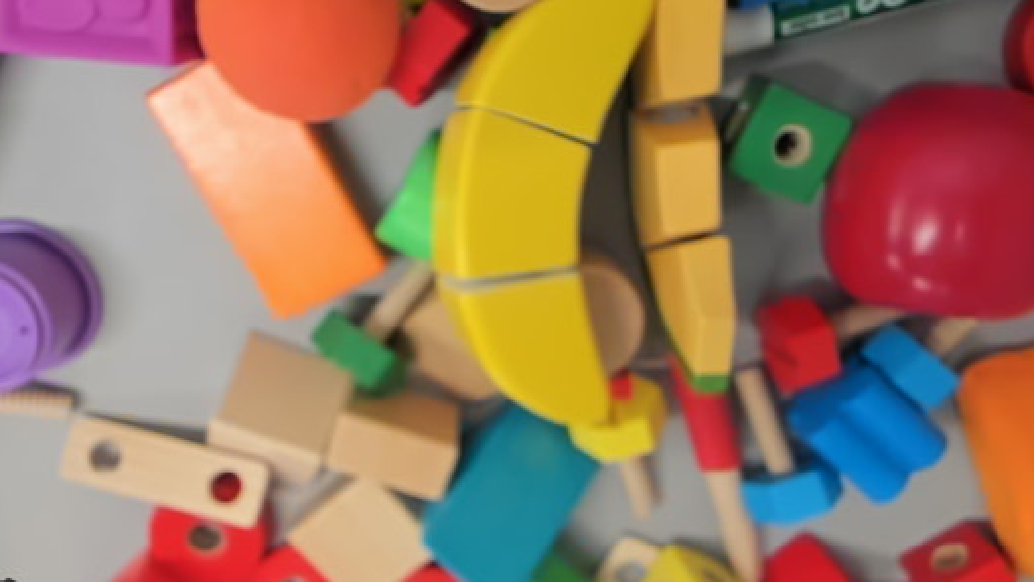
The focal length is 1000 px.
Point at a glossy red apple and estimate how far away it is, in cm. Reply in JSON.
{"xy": [952, 198], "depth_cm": 30.3}
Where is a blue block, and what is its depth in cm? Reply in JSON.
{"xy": [510, 508], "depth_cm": 37.1}
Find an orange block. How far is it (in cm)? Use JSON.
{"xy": [267, 188], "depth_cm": 35.0}
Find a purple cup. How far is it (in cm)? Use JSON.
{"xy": [4, 296], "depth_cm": 34.7}
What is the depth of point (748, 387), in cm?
38.2
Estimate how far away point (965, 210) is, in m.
0.302
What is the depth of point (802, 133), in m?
0.331
